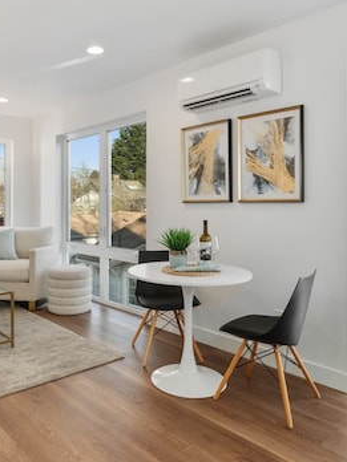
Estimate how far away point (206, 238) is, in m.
2.905
